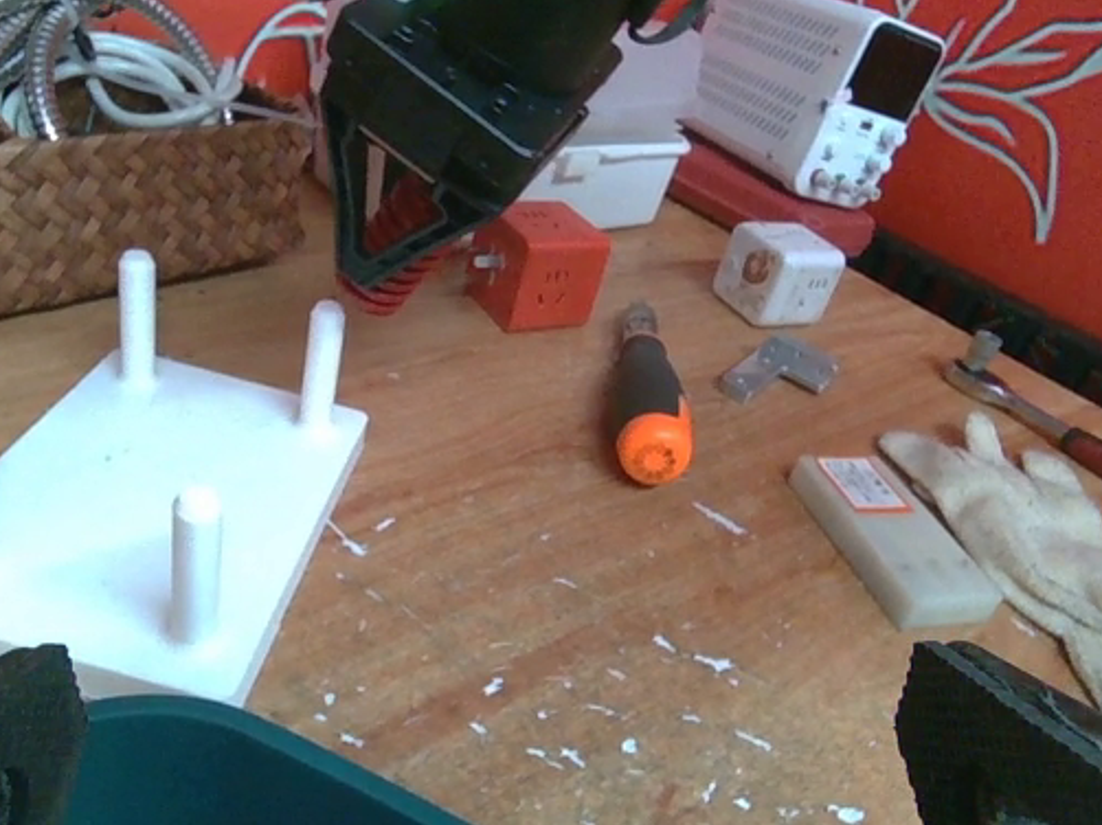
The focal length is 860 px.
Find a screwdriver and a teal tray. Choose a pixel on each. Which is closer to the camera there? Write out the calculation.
Screwdriver: at (644, 407), depth ~ 39.9 cm
Teal tray: at (317, 812), depth ~ 19.2 cm
Compare the depths: 19.2 < 39.9
Closer to the camera: teal tray
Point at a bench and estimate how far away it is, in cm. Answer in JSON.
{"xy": [490, 549], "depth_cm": 35.2}
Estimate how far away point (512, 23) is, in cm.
22.7
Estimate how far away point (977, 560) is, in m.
0.405
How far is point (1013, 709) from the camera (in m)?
0.074
